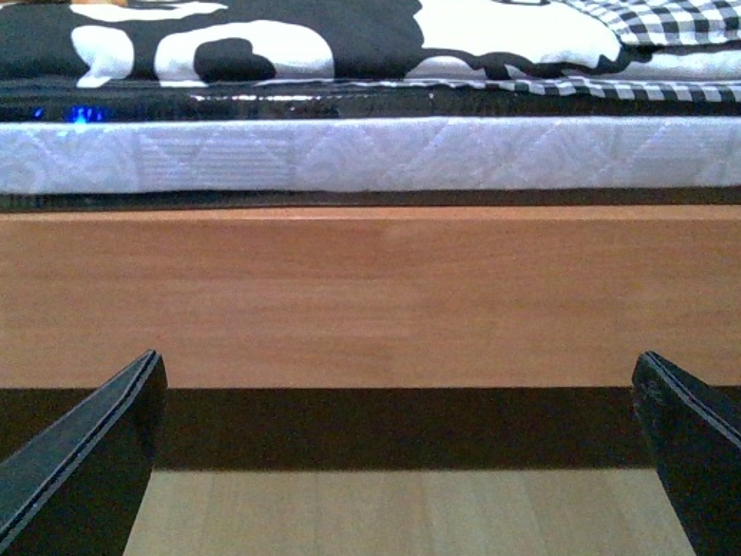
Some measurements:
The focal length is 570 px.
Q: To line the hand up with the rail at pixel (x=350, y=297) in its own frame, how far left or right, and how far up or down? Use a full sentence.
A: In the gripper's frame, pointing the fingers straight at the rail at pixel (x=350, y=297) calls for a shift of 0.007 metres left and 0.177 metres down.
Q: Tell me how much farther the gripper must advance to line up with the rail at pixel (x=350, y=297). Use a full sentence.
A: In the gripper's forward direction, the gap from the tips to the rail at pixel (x=350, y=297) measures 0.272 metres.
